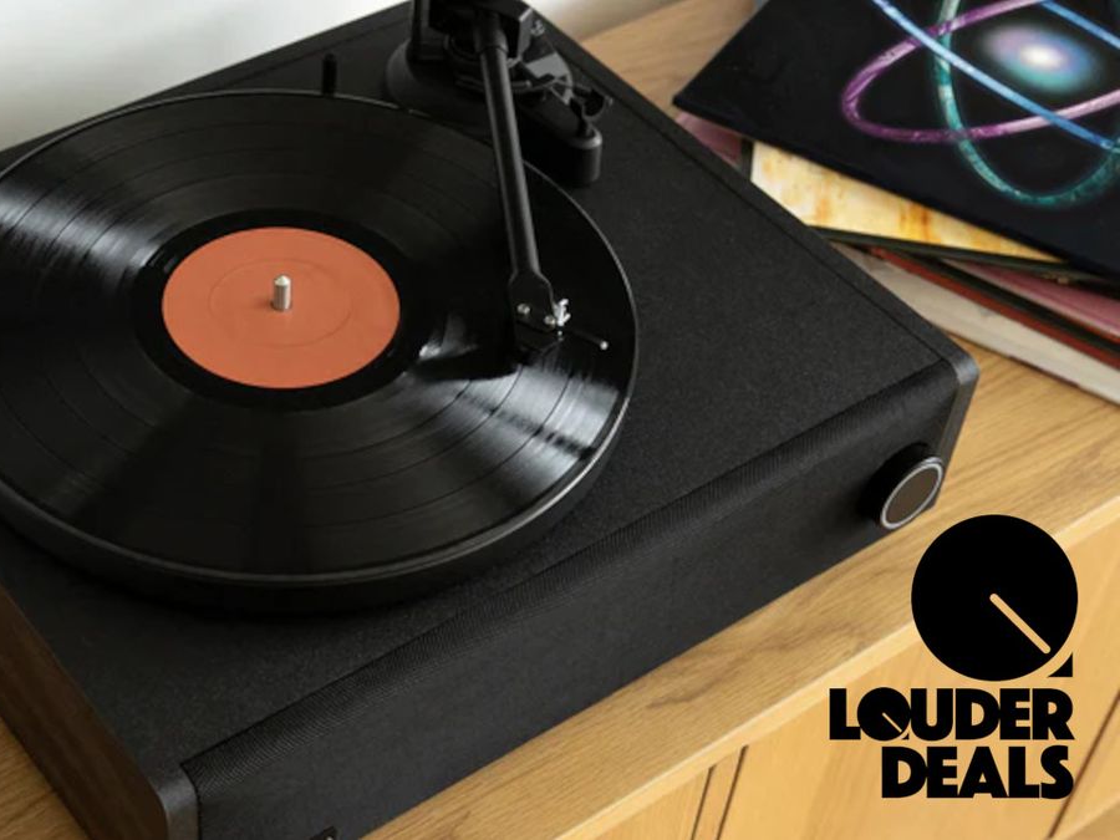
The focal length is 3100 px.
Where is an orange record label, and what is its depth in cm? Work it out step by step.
Position in the image: (281, 309)
Edges: (162, 303), (397, 311)
Span in the image = sqrt((397 - 162)**2 + (311 - 303)**2) = 235 px
Physical span ~ 10.1 cm
Depth = focal length * physical span / span in the image = 3100 * 10.1 / 235 = 133.2 cm
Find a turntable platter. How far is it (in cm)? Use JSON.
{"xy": [270, 350], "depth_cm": 130.3}
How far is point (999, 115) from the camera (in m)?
1.54
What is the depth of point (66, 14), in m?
1.56
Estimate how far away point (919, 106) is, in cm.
155.0
